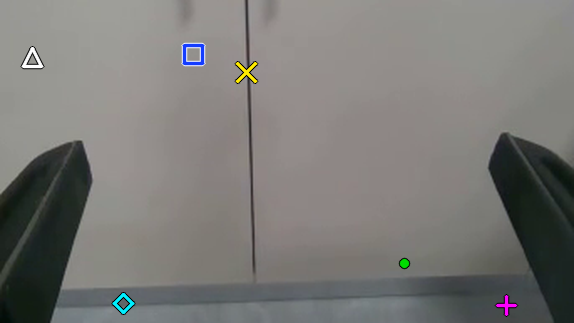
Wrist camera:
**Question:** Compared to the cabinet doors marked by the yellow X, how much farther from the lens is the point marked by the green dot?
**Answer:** 21 cm

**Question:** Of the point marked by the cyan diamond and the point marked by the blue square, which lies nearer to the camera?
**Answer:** the point marked by the blue square

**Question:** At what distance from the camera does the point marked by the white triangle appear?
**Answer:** 55 cm

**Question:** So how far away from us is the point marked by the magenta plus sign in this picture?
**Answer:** 91 cm

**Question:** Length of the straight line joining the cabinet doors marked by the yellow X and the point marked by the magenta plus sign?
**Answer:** 62 cm

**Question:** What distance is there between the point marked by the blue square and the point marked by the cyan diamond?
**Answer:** 51 cm

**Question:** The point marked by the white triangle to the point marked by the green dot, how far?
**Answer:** 56 cm

